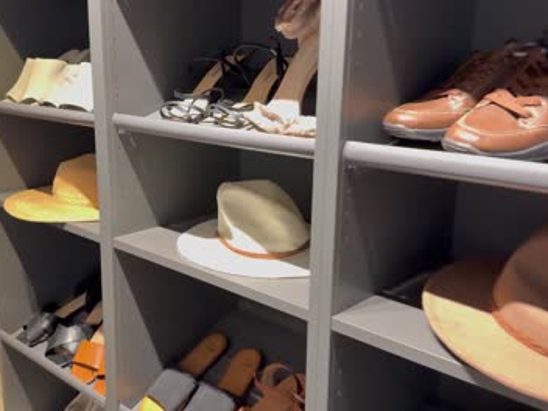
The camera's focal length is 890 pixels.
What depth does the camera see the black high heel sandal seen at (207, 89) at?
205.8 centimeters
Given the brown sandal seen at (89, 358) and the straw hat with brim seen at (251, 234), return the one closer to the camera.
the straw hat with brim
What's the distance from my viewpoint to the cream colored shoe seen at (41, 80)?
231.7 centimeters
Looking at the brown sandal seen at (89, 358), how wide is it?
7.8 centimeters
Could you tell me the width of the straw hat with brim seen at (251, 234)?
29.5 centimeters
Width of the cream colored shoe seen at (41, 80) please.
7.0 centimeters
